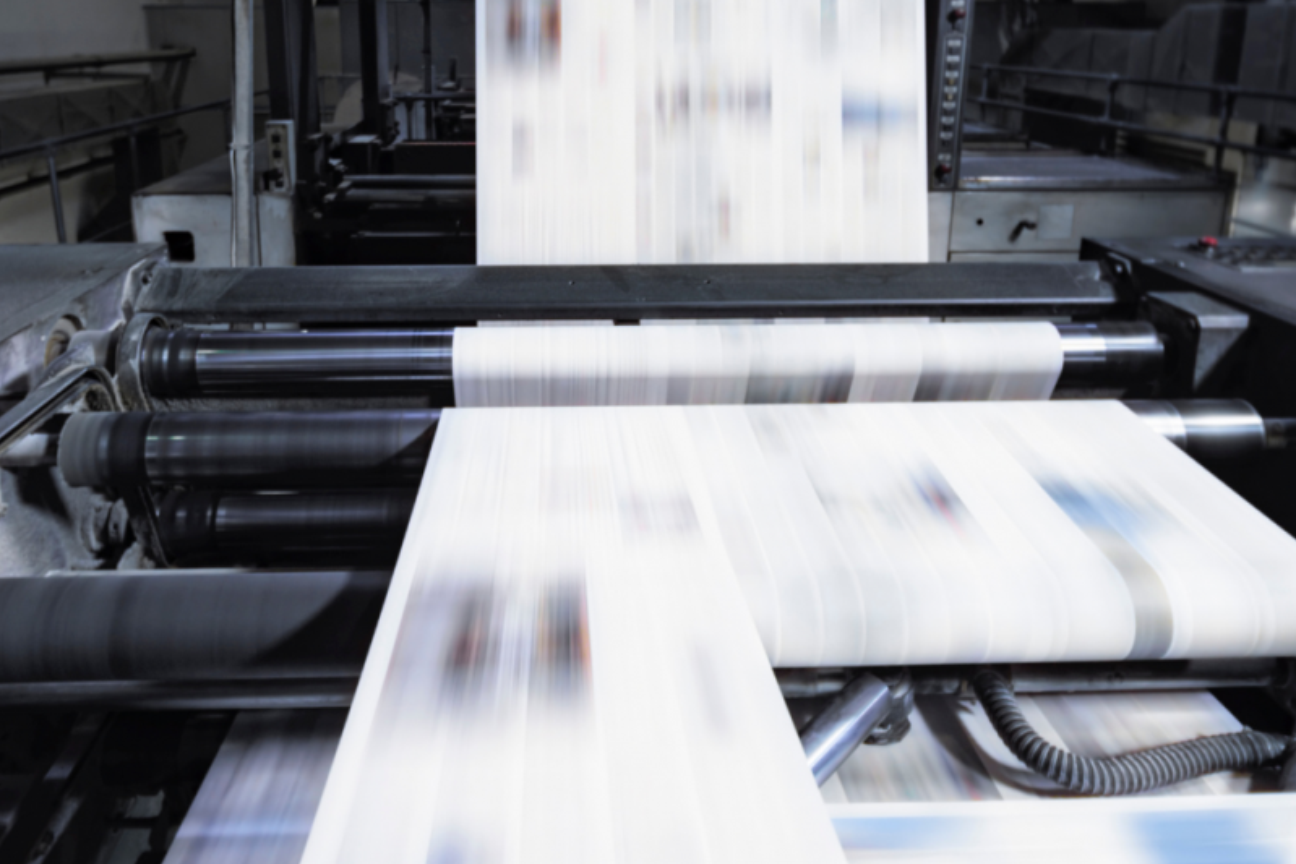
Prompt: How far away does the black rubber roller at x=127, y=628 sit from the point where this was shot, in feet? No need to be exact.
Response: 4 ft

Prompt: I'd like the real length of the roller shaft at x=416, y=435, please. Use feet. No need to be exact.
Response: 5 ft

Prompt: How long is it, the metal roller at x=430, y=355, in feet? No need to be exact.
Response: 4 ft

